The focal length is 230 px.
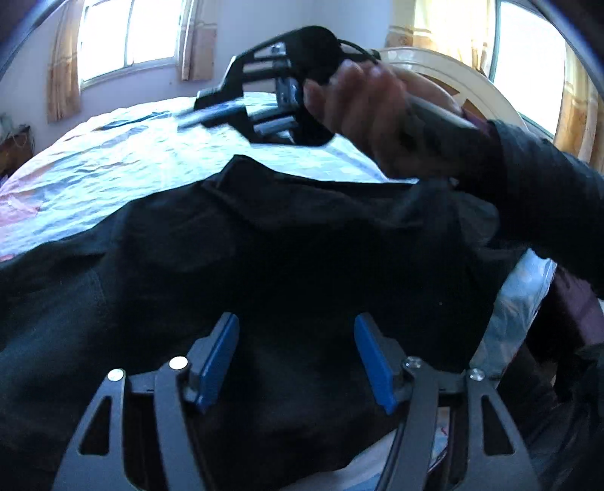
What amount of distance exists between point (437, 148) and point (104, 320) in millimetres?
217

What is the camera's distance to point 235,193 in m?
0.171

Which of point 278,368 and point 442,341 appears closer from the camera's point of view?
point 278,368

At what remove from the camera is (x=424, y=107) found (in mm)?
98

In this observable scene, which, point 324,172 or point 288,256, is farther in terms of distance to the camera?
point 324,172

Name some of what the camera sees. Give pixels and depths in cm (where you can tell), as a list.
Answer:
- cream round headboard (453, 83)
- dark pants (264, 257): 14.5 cm

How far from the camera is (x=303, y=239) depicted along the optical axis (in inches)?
6.09

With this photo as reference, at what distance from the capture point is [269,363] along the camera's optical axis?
0.107 m

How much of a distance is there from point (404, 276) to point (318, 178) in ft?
0.554

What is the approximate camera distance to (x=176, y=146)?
12.63 inches

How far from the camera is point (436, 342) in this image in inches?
5.22

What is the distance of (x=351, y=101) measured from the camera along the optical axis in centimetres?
11.8

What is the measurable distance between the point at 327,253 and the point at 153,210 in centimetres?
13.4

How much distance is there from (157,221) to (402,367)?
0.170m

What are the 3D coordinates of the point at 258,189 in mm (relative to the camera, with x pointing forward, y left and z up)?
(180, 29, 56)

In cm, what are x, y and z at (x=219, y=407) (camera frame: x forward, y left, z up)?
(8.5, 3.4, -6.8)

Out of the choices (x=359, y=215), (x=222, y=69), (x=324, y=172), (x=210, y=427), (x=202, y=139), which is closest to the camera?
(x=210, y=427)

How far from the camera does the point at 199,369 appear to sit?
0.218ft
